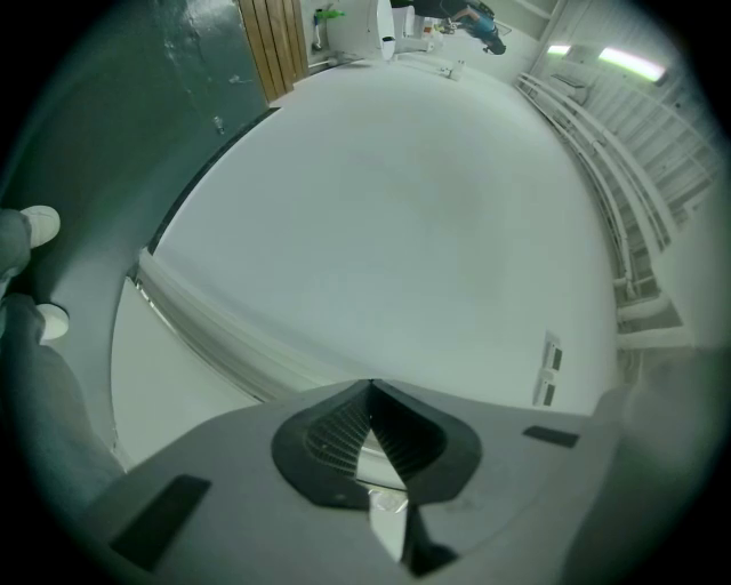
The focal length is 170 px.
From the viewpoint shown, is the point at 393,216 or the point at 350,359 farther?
the point at 393,216

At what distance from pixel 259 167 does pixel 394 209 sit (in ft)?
1.704

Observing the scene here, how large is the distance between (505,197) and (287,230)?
778 millimetres

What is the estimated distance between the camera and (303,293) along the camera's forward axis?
1.284 ft

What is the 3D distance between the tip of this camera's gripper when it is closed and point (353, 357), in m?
0.270

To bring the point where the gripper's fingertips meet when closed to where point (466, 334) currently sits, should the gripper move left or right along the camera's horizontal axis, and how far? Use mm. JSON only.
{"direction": "right", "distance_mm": 241}

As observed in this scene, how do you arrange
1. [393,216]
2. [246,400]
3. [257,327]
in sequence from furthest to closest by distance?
[393,216]
[257,327]
[246,400]

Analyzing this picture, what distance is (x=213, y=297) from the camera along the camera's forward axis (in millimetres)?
379

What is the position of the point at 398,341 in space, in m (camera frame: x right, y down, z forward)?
(0.073, 0.108, 0.374)

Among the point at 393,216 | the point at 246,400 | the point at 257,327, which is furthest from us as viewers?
the point at 393,216

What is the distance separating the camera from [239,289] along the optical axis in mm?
389

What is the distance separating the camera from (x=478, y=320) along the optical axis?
1.280ft

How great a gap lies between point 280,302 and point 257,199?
1.158 feet

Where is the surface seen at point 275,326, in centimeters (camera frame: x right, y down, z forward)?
(-20.8, 7.8, 37.1)

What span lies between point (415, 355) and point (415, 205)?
0.413m

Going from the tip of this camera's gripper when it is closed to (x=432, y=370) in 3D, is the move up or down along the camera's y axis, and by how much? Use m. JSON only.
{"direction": "down", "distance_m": 0.125}

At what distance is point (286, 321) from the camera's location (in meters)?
0.375

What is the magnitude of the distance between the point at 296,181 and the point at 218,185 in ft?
1.103

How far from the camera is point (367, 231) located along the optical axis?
17.09 inches

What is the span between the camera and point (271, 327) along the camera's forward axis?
37.0cm

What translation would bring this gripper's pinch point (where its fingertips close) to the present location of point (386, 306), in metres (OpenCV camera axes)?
(0.041, -0.022, 0.280)

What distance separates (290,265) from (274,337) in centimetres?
17.8

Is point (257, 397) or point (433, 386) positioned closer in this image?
point (257, 397)

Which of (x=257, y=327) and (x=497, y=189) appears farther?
(x=497, y=189)

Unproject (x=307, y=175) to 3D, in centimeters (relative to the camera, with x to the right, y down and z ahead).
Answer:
(-18.5, -38.1, 47.7)

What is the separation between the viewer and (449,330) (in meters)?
0.382

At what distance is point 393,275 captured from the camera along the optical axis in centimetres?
40.8
